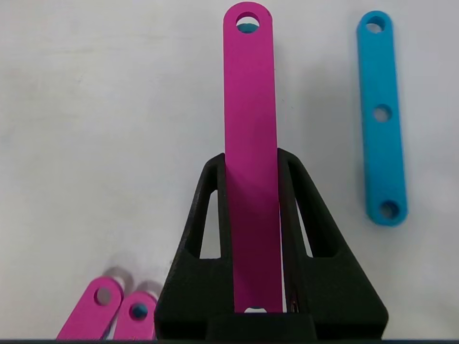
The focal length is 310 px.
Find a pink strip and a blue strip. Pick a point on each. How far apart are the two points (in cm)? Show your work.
Pink strip: at (250, 128), depth ≈ 12.0 cm
Blue strip: at (384, 170), depth ≈ 15.6 cm
Difference in the image plane ≈ 7.2 cm
Depth difference = 15.6 − 12.0 = 3.6 cm
Distance = √(difference in the image plane² + depth difference²) = √(7.2² + 3.6²) = 8.0 cm
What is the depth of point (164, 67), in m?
0.186
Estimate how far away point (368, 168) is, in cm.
15.8
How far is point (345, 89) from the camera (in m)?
0.174
